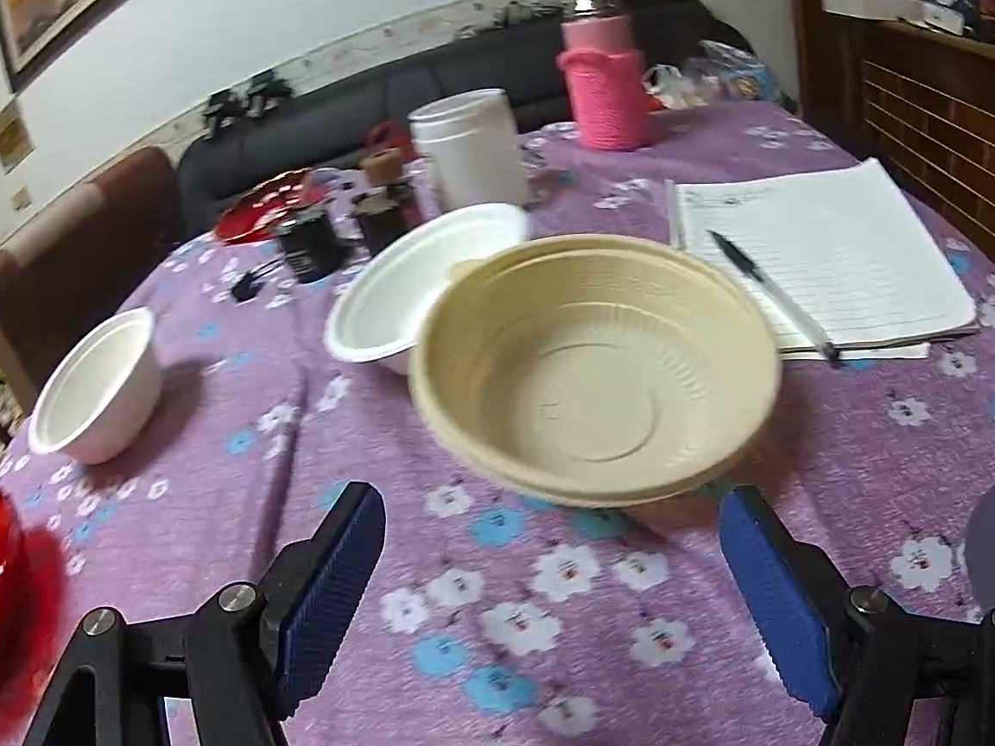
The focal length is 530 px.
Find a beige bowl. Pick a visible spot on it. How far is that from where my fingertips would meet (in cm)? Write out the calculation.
Where the fingertips would meet: pixel (554, 493), depth ≈ 12.9 cm
Beige bowl: pixel (598, 369), depth ≈ 26.3 cm
Forward = object depth - fingertip depth = 26.3 - 12.9 = 13.4 cm
Right of the fingertips ≈ 2.3 cm
Down from the fingertips ≈ -2.5 cm
Straight-line distance = √(forward² + right² + down²) = √(13.4² + 2.3² + (-2.5)²) = 13.8 cm
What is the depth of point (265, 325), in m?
0.395
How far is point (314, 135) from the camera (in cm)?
135.6
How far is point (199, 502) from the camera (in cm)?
25.0
